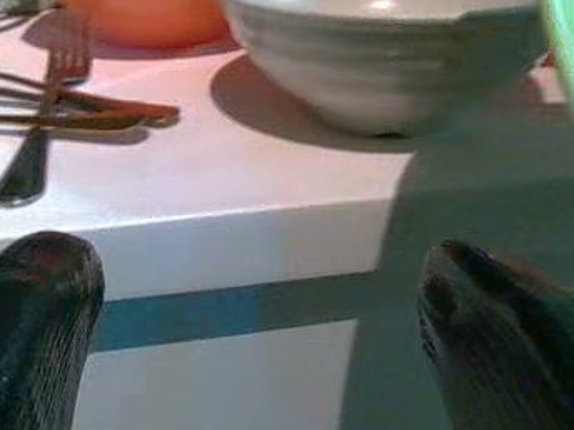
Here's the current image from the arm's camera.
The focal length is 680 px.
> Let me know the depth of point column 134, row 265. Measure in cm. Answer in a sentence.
In camera coordinates, point column 134, row 265 has a depth of 25.8 centimetres.
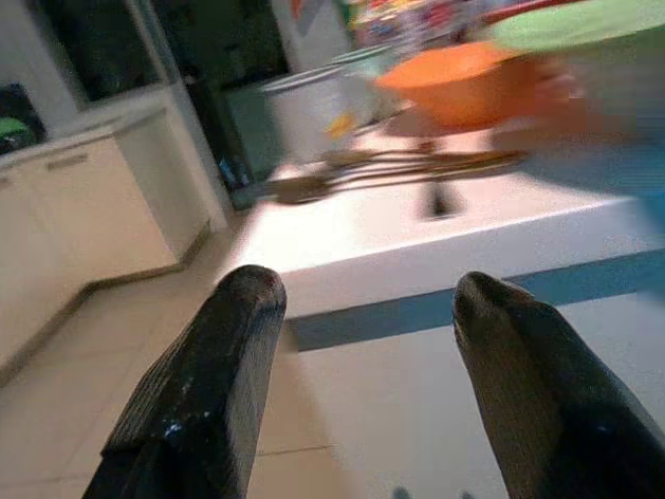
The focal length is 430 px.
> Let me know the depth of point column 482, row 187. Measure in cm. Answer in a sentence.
In camera coordinates, point column 482, row 187 has a depth of 29.0 centimetres.
